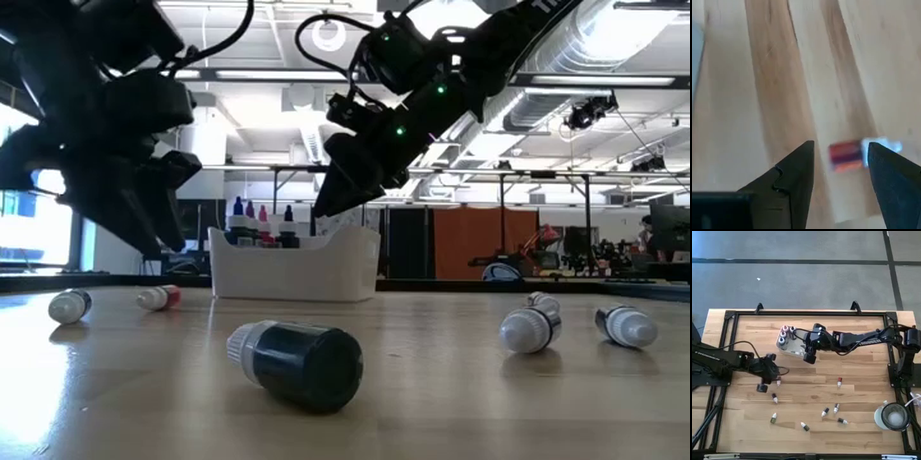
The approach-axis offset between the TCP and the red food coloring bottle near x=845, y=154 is 36 millimeters.
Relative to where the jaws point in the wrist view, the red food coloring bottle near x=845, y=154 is 22 millimeters down.
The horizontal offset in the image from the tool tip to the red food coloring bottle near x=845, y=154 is 4 millimeters right.
